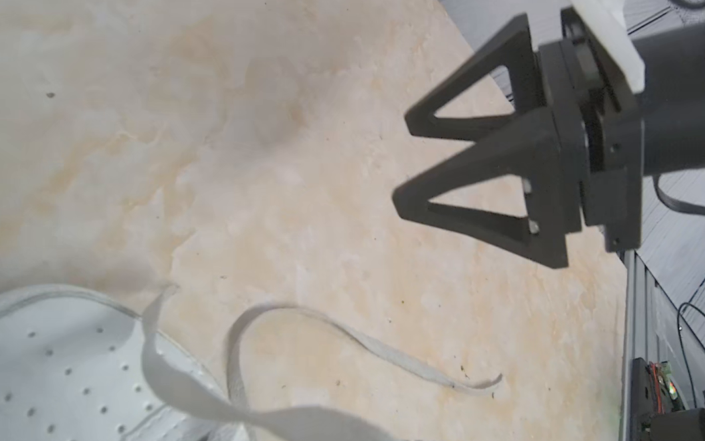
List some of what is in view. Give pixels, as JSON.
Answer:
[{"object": "flat white lace", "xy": [318, 423]}]

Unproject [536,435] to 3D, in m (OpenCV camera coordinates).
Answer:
(0.152, 0.164, 0.358)

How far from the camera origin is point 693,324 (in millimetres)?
679

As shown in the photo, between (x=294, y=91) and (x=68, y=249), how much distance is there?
7.25 inches

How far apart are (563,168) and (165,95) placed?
228mm

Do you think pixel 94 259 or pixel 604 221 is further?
pixel 94 259

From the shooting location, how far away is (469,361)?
0.343 metres

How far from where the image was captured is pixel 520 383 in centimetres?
37.2

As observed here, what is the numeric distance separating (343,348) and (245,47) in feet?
0.688

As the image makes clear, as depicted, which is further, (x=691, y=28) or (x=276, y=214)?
(x=276, y=214)

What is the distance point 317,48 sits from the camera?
379 mm

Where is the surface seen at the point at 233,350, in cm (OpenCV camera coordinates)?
(-5.9, 6.2, 23.8)

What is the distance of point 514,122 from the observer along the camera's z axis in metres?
0.153

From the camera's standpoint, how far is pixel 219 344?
0.775 ft

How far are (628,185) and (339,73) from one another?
0.933ft

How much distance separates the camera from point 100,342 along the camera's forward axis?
0.531 feet

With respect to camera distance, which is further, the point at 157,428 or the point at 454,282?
the point at 454,282

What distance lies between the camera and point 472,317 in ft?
1.198
